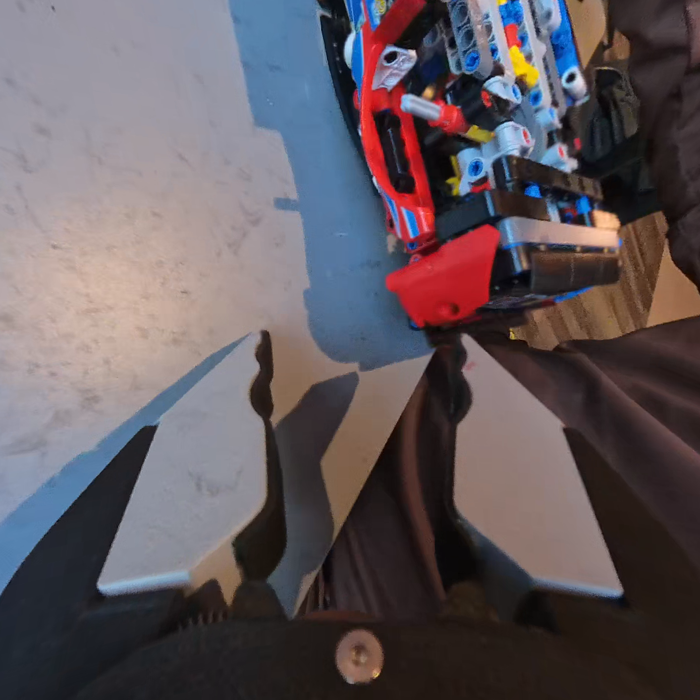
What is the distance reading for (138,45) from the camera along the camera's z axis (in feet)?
0.449

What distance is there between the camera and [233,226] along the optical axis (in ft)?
0.499

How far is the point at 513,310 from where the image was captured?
0.584 feet

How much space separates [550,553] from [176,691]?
0.182 feet

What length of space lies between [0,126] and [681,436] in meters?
0.311

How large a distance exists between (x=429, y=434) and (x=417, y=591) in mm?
73

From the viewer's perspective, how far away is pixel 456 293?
0.154m

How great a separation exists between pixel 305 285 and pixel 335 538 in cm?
10.7

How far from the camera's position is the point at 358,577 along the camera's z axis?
0.551 feet

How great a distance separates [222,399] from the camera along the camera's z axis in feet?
0.325

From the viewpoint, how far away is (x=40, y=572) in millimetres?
62

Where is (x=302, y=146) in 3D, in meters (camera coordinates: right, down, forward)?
(-0.019, -0.084, 0.176)

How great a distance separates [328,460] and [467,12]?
167 millimetres

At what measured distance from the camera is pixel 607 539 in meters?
0.064

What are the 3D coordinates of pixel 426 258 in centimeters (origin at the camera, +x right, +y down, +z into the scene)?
(3.0, -3.4, 15.6)

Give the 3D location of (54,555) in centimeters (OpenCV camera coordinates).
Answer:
(-4.7, 3.3, 6.5)

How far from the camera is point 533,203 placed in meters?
0.143
